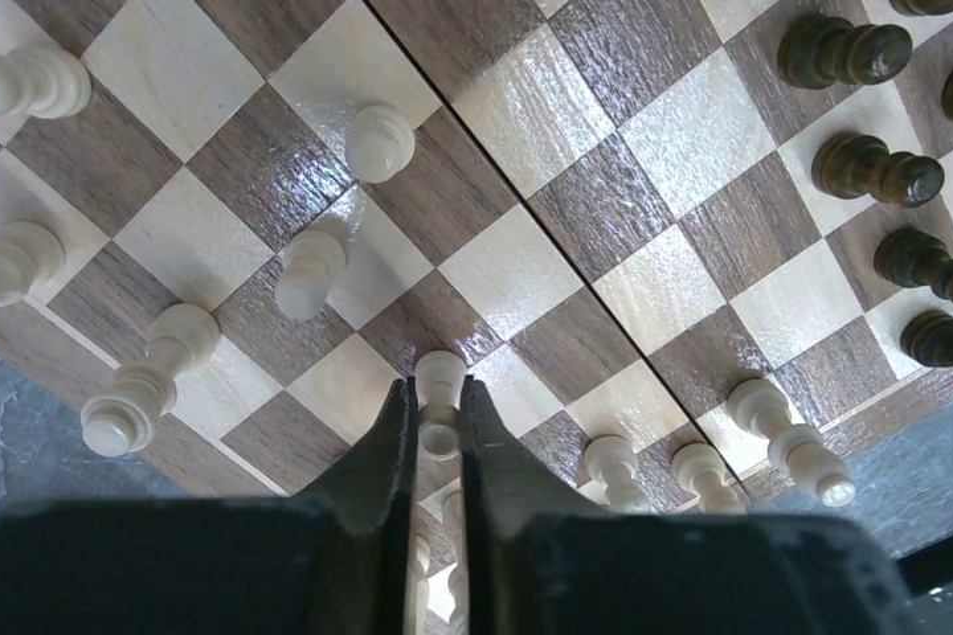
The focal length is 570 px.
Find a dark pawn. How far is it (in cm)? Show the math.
Pixel: (831, 52)
Edges: (778, 52), (911, 52)
Size in pixels = 911 - 778 = 133 px
Actual size ≈ 2.7 cm
Depth = focal length * actual size / size in pixels = 570 * 2.7 / 133 = 11.6 cm
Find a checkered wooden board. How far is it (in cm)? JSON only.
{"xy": [602, 244], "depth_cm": 15.4}
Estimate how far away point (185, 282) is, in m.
0.155
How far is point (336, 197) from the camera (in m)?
0.145
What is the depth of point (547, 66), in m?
0.134
